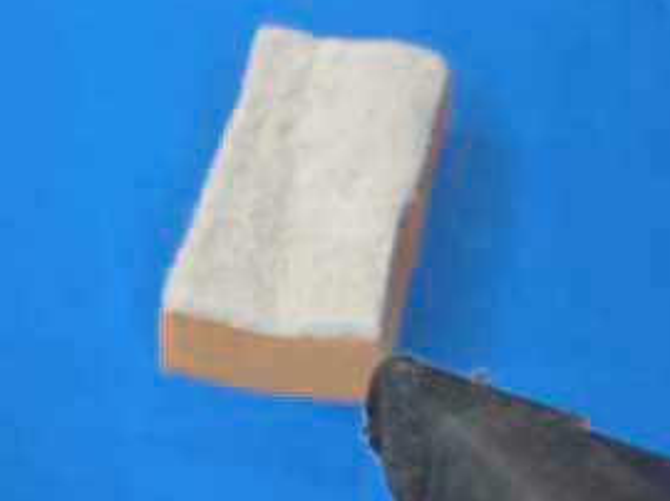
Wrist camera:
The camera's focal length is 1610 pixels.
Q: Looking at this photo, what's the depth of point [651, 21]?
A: 502mm
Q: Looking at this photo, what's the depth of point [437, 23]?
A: 501mm
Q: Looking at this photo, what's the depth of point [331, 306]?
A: 393mm
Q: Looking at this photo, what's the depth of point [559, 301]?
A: 431mm
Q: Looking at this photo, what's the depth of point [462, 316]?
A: 427mm
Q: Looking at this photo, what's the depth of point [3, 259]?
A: 440mm
